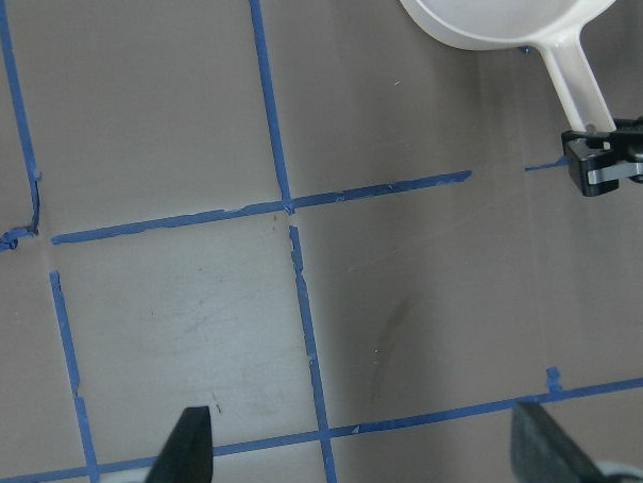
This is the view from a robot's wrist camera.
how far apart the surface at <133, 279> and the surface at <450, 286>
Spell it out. thirty-two centimetres
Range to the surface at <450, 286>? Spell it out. fifty centimetres
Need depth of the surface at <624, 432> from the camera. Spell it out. fifty-two centimetres
